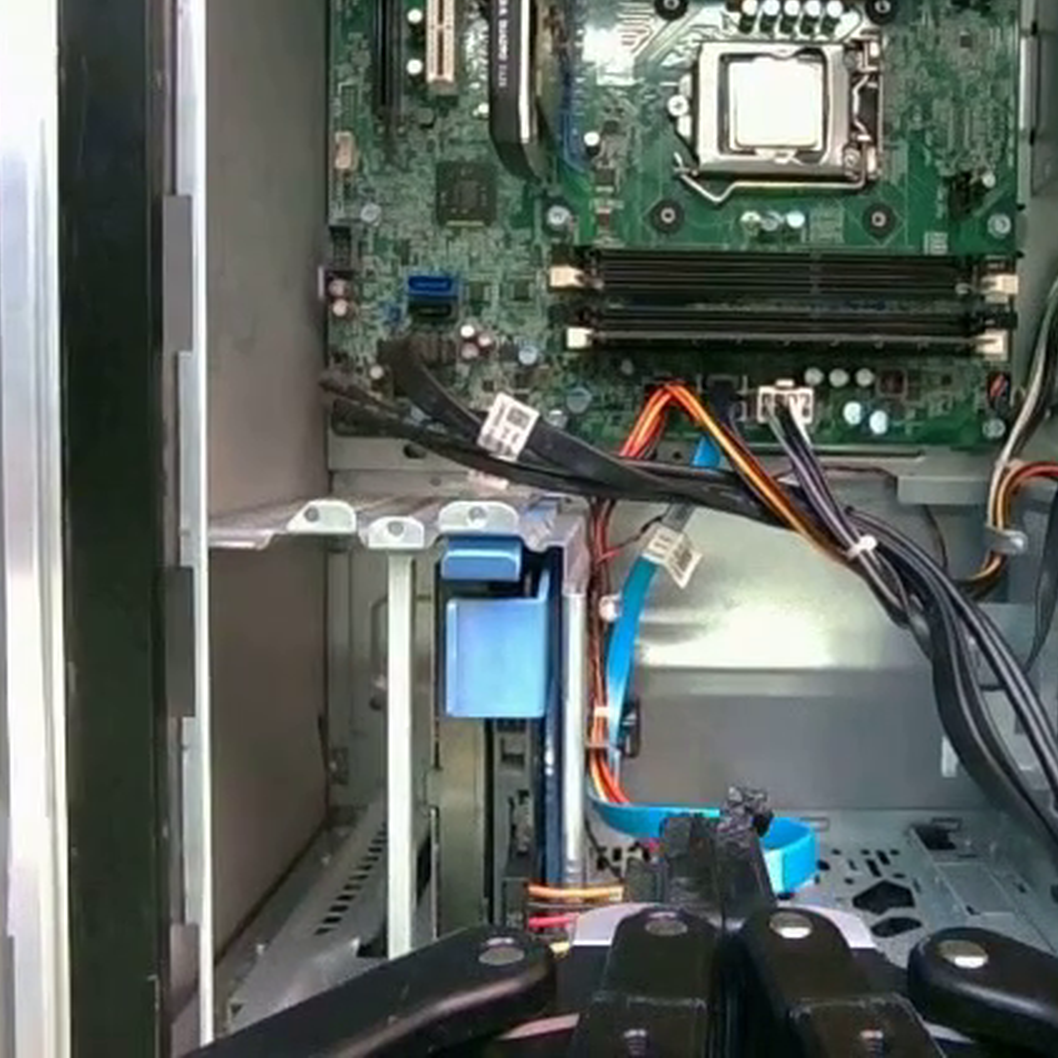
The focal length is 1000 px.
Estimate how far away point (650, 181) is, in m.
0.354
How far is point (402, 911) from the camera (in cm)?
22.4
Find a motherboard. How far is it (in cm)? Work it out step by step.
Location: (675, 111)
Edge pixels: (332, 141), (1016, 154)
Apparent size = √((1016 - 332)² + (154 - 141)²) = 684 px
Real size ≈ 24.4 cm
Distance from the camera = focal length × real size / apparent size = 1000 × 24.4 / 684 = 35.7 cm
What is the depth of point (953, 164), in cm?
35.5
